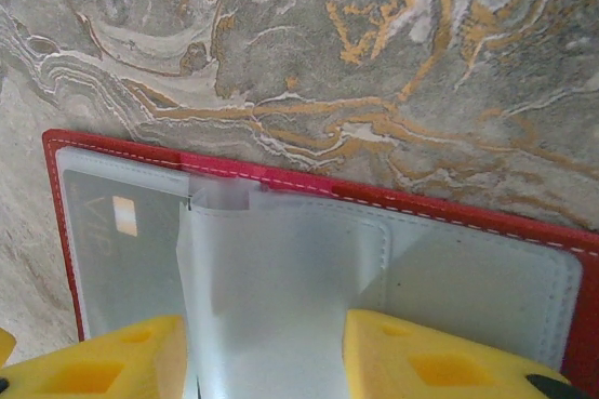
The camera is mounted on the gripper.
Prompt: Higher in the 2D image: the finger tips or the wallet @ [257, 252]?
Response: The wallet @ [257, 252].

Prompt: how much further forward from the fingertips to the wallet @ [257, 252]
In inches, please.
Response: Approximately 0.4 in.

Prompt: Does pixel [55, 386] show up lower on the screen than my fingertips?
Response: Yes.

